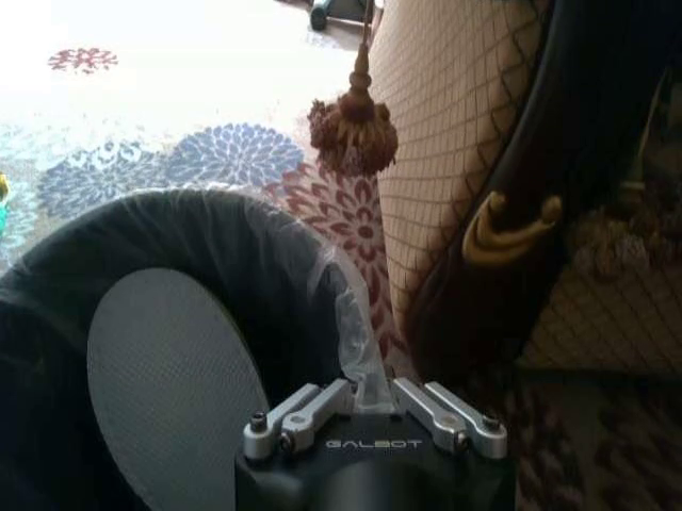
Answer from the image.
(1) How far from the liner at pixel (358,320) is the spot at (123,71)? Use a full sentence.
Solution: The estimated distance from the liner at pixel (358,320) to the spot at (123,71) is 140.3 cm.
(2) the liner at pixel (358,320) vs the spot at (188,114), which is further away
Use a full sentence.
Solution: Between the liner at pixel (358,320) and the spot at (188,114), the more distant from the lens is the spot at (188,114).
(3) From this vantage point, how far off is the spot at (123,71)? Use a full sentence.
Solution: The spot at (123,71) has a depth from the camera of 121.1 cm.
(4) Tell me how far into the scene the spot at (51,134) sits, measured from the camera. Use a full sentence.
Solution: In camera coordinates, the spot at (51,134) has a depth of 92.5 cm.
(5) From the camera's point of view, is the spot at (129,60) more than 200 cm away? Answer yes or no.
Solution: no
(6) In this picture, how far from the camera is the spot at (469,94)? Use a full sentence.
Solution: In this image, the depth of the spot at (469,94) is roughly 43.1 cm.
